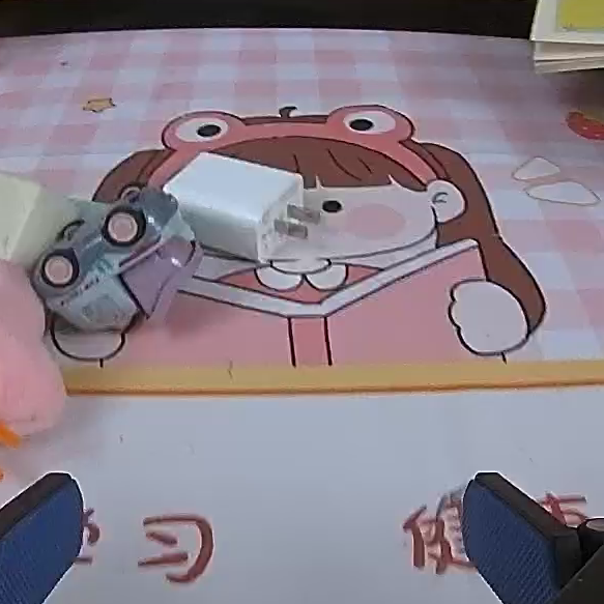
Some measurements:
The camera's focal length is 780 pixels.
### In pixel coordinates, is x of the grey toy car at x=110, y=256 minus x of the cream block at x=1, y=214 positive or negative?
Positive.

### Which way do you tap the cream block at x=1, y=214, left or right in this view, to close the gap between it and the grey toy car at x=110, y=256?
Right.

